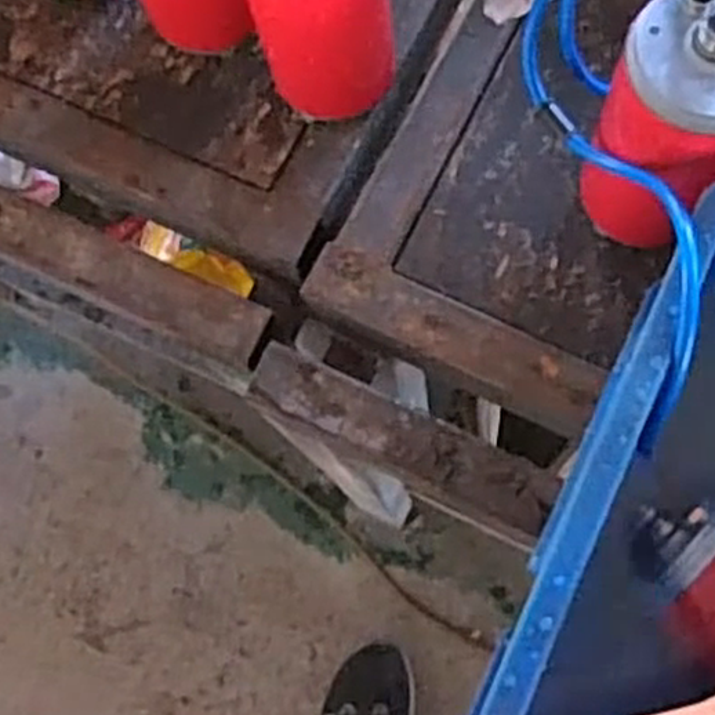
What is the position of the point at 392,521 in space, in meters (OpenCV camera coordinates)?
(0.047, 0.204, 1.312)

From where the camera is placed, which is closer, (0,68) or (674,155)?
(674,155)

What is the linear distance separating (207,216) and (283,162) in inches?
2.23

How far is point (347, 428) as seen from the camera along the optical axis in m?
0.594

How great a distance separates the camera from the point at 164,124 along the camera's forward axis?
0.642m

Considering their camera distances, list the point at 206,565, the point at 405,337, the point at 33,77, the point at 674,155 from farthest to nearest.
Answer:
the point at 206,565 → the point at 33,77 → the point at 405,337 → the point at 674,155

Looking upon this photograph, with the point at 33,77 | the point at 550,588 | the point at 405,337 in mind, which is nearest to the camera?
the point at 550,588

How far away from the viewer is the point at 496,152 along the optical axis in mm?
615

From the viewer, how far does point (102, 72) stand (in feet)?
2.142

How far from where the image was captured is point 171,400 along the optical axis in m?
1.399

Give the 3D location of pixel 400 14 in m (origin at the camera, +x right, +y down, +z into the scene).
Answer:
(0.028, -0.220, 0.636)

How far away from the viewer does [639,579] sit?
510 millimetres

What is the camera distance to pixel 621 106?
1.623ft

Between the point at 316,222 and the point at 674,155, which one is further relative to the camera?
the point at 316,222

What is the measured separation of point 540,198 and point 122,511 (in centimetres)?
93.6

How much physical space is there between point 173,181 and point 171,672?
0.870 meters

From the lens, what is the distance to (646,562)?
505 mm

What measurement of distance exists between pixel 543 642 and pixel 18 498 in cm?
112.0

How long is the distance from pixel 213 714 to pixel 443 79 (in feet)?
3.093

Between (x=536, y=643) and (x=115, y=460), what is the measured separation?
106.1 centimetres

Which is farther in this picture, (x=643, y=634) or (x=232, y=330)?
(x=232, y=330)

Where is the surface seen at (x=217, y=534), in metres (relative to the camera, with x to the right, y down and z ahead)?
(-0.177, 0.226, 1.366)

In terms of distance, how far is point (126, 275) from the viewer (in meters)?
0.621
